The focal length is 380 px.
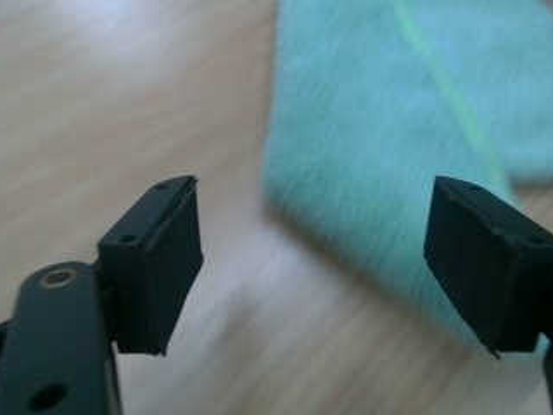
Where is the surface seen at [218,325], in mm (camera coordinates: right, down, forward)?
(-21, 43, 137)

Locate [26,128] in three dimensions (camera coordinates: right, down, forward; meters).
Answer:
(-0.114, -0.036, 0.175)

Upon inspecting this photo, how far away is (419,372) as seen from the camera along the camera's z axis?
0.128 metres

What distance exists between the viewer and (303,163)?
0.527ft

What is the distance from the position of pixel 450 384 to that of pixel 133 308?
110 mm

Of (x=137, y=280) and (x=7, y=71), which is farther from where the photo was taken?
(x=7, y=71)

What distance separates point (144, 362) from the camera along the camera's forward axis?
13.2 centimetres

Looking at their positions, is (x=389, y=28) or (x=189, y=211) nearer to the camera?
(x=189, y=211)

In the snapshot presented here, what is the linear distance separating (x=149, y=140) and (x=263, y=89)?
0.195 ft

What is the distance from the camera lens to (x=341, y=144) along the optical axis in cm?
16.6

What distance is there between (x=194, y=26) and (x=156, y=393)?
0.177m

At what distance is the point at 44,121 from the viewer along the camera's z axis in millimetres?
177

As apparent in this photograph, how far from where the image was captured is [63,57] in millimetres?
194

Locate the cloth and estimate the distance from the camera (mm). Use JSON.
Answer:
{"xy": [408, 130], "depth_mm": 171}

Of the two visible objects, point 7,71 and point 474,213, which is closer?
point 474,213

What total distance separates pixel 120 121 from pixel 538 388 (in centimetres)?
19.9

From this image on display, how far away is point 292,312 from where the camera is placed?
13.8cm

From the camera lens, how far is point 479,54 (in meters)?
0.192
